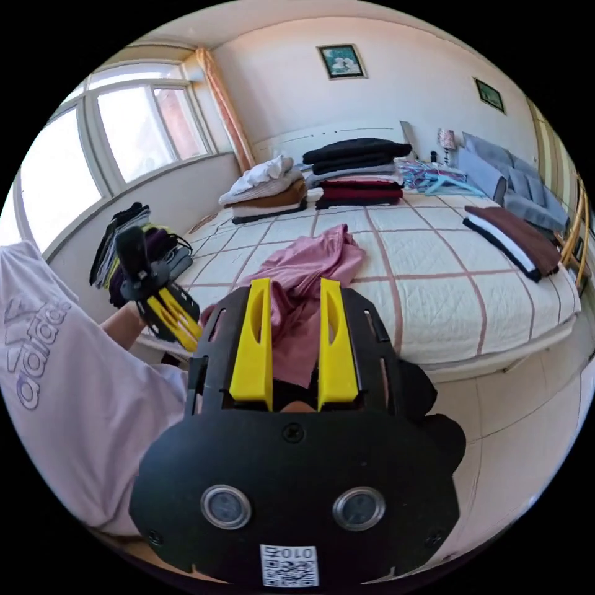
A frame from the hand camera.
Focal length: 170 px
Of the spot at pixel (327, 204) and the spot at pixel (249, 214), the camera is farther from the spot at pixel (249, 214).
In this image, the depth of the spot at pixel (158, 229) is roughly 59.2 cm.
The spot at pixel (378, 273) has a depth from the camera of 34.6 cm.
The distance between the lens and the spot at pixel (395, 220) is 49.0 cm.
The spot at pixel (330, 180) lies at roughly 58.6 cm from the camera.
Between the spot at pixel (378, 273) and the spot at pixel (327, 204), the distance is 49.1 cm.
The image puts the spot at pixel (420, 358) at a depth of 27.5 cm.
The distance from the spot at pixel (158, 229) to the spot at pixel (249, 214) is 44.2 cm.
